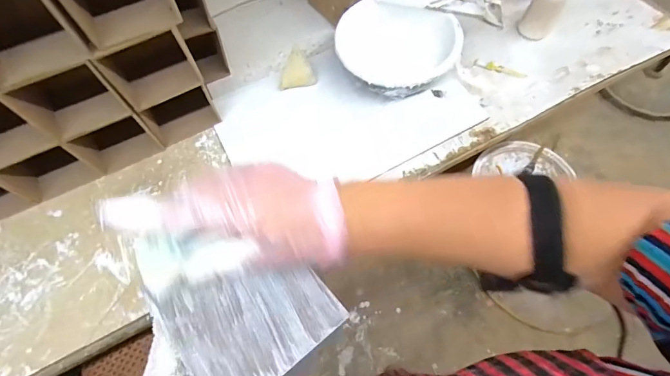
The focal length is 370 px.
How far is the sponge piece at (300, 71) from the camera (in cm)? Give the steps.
Opposite edges: (297, 47), (297, 87)
Actual size across the line of sight ≈ 7.6 cm
Apparent size = 87 - 47 = 40 px
Distance from the camera = focal length · actual size / apparent size = 370 · 7.6 / 40 = 70.3 cm
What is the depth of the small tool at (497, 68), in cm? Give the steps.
Opposite edges: (473, 62), (526, 75)
Actual size across the line of sight ≈ 11.0 cm
Apparent size = √((526 - 473)² + (75 - 62)²) = 55 px
Distance from the camera = focal length · actual size / apparent size = 370 · 11.0 / 55 = 74.0 cm
